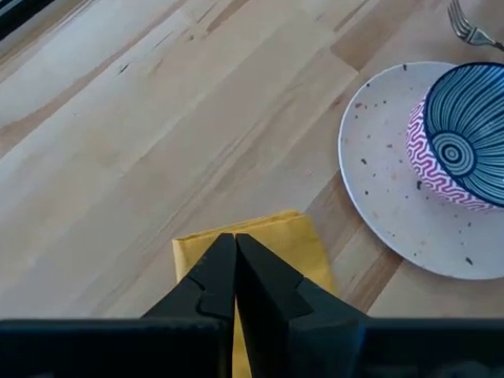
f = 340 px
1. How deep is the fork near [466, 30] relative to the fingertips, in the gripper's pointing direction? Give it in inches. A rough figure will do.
12 inches
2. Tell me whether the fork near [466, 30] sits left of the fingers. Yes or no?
No
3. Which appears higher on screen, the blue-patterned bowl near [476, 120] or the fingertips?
The blue-patterned bowl near [476, 120]
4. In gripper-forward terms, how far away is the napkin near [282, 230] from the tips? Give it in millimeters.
146 millimeters
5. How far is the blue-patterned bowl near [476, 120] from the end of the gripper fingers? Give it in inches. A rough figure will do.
12 inches
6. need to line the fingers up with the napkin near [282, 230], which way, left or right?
Right
